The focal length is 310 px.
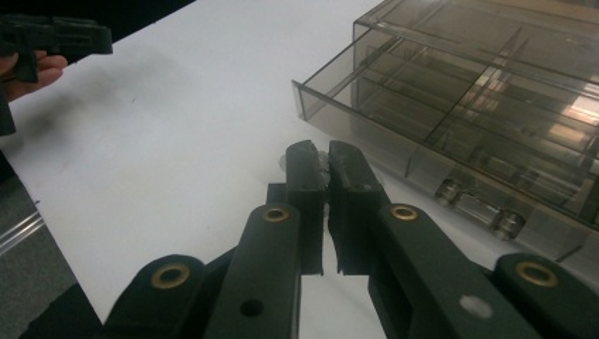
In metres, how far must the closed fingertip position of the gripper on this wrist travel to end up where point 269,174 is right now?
0.155

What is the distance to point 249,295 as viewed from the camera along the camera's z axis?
5.1 cm

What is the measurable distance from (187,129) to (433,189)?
24.6 cm

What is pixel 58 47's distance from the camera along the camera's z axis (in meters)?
0.262

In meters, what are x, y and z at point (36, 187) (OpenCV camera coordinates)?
(-0.251, 0.017, 0.290)

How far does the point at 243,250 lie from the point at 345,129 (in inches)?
4.67

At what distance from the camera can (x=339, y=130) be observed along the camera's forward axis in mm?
174

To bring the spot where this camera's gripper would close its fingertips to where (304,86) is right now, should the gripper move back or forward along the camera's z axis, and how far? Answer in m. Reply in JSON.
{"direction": "forward", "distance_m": 0.060}

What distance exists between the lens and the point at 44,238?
0.990 meters

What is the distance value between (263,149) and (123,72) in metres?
0.248

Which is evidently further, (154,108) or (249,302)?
(154,108)

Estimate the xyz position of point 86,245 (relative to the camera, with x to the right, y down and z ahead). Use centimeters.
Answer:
(-17.0, 6.1, 24.4)

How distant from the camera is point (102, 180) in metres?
0.284

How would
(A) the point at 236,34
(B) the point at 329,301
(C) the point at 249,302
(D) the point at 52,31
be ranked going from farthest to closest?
(A) the point at 236,34, (D) the point at 52,31, (B) the point at 329,301, (C) the point at 249,302

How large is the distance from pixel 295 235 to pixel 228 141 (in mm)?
239

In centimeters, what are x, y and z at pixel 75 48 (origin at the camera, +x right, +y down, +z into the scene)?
(-19.7, -10.7, 26.9)

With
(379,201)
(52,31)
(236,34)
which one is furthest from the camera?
(236,34)

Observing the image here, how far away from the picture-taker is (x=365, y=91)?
0.219 metres

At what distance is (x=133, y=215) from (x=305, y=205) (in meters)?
0.226

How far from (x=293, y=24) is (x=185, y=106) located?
0.610 feet

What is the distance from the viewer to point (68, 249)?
24.5cm

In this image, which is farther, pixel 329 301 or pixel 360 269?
pixel 329 301

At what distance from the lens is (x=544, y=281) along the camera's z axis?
56 millimetres

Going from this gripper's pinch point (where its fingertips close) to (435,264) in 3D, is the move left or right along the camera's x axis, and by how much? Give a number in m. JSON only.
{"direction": "right", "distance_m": 0.017}

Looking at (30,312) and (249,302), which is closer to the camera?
(249,302)

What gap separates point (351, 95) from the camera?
21.3 centimetres

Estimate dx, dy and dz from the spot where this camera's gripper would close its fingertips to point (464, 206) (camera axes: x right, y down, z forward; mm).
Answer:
(62, 10, 19)
